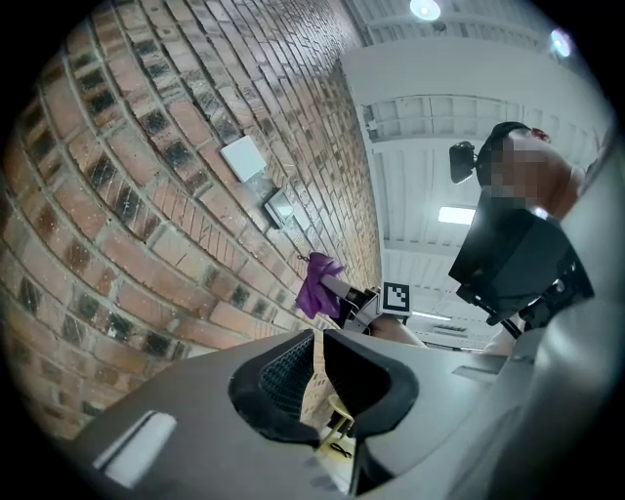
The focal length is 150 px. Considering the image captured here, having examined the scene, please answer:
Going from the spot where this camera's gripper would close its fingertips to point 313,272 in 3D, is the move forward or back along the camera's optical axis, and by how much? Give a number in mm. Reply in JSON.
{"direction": "forward", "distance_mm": 221}

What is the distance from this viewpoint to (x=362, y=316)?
24.5 centimetres

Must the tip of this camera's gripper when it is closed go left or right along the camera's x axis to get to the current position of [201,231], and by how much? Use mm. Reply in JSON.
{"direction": "left", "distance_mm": 229}

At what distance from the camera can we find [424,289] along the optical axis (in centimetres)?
251.4

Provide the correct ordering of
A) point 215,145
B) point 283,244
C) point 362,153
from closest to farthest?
1. point 215,145
2. point 283,244
3. point 362,153

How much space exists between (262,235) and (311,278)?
17.0cm

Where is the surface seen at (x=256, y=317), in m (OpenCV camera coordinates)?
(-0.161, 0.191, 0.377)

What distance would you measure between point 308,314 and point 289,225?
0.275 m

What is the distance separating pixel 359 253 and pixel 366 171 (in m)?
0.665

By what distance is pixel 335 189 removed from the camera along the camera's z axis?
67.7 centimetres

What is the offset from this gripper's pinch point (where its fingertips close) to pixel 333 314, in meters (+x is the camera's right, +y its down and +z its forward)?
(0.034, 0.085, 0.187)

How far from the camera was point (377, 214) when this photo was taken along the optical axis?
4.804 feet

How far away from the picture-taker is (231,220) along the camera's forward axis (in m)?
0.300

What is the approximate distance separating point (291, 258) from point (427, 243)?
2.198 m

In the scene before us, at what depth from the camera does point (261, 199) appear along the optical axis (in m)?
0.356

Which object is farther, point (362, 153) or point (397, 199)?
point (397, 199)

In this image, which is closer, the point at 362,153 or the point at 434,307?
the point at 362,153

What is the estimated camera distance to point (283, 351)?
2.86 inches

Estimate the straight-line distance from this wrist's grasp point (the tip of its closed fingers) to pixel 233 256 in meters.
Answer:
0.282

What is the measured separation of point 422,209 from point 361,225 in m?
1.086

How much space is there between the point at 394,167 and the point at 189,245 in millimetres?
1763

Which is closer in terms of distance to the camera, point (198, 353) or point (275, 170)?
point (198, 353)

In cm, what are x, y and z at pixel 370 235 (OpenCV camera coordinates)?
(53.2, -13.2, 132.7)

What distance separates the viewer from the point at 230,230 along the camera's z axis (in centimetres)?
30.2

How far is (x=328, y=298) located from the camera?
0.997 feet

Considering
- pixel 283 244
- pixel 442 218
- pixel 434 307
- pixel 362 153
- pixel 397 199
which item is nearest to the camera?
pixel 283 244

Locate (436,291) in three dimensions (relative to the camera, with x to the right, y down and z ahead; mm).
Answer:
(2427, 830, 2384)
